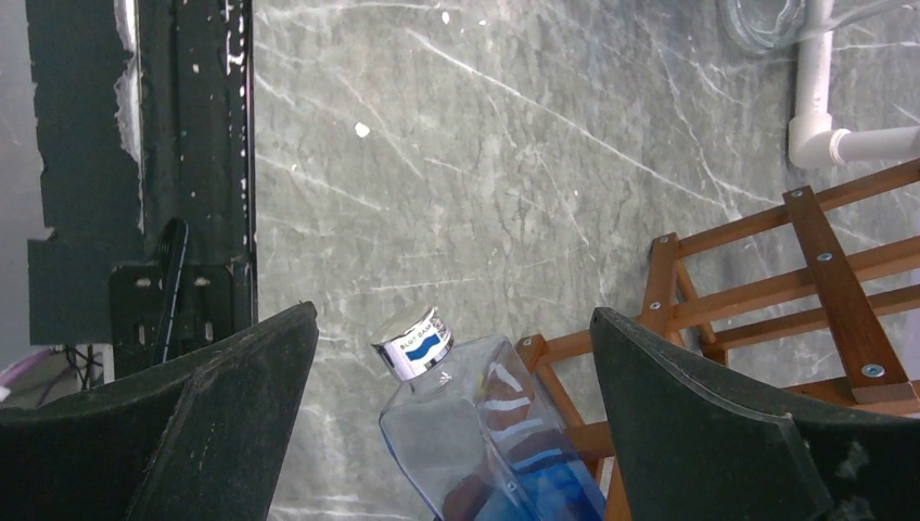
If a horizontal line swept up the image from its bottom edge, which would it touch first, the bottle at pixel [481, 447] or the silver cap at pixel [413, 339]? The bottle.
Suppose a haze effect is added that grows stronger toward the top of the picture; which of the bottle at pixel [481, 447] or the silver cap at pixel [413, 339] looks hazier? The silver cap.
